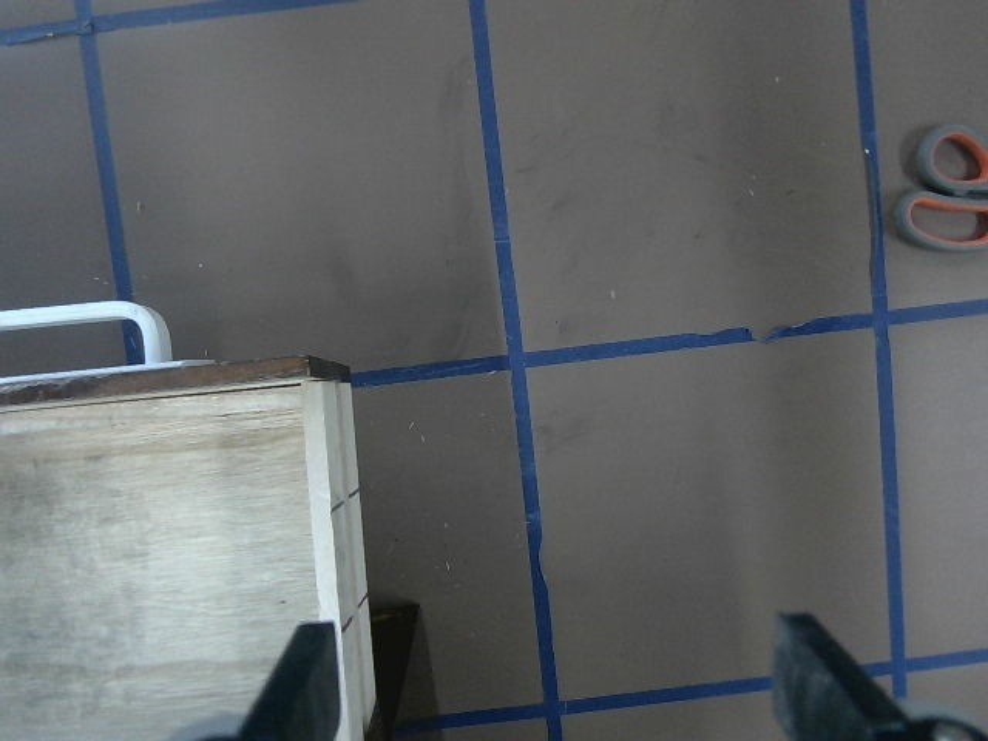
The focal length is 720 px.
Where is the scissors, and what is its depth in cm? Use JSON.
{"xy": [959, 193], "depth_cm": 44.9}
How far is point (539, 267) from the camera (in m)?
0.457
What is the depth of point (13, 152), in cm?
44.6
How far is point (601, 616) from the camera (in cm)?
48.1
